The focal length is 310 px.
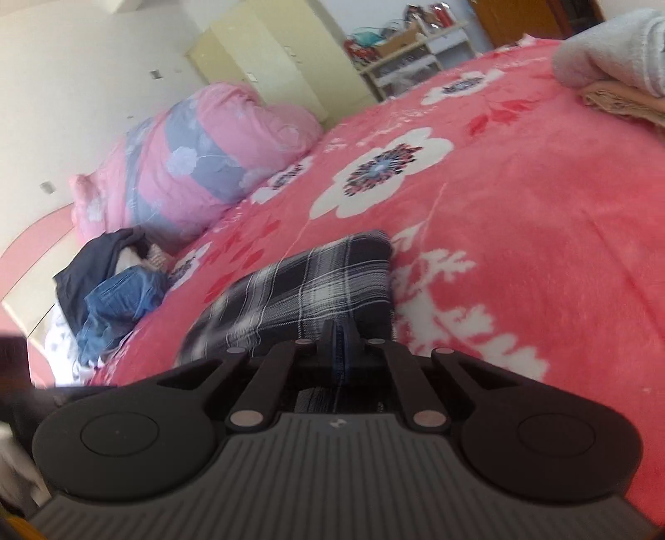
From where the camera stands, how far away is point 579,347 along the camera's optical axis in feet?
0.319

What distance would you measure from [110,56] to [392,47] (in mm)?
1990

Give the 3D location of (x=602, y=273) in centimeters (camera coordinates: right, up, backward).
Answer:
(13.2, -0.9, -11.2)

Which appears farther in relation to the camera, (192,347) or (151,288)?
(151,288)

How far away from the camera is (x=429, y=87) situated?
850 millimetres

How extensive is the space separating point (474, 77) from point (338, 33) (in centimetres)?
178.3

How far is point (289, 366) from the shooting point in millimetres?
79

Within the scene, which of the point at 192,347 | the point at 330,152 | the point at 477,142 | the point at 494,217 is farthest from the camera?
the point at 330,152

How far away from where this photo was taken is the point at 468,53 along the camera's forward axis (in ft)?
5.419

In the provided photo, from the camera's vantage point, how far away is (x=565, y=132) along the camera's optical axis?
23.6 centimetres

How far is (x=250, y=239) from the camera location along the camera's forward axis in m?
0.584

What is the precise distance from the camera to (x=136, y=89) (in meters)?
1.551

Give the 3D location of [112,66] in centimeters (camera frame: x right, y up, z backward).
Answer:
(-153.2, 128.5, -138.0)

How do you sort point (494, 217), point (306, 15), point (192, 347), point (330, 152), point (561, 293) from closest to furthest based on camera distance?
1. point (561, 293)
2. point (494, 217)
3. point (192, 347)
4. point (330, 152)
5. point (306, 15)

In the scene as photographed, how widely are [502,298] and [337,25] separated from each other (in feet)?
8.399

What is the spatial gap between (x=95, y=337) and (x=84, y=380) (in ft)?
0.363

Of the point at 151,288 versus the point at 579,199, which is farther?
the point at 151,288

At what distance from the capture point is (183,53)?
1.973 m

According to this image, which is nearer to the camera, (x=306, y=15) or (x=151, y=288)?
(x=151, y=288)

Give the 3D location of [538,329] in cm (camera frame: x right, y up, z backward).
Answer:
(9.2, -3.4, -11.9)

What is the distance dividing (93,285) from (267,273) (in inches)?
27.76

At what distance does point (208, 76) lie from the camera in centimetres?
207.7

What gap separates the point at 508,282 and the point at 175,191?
101.4cm
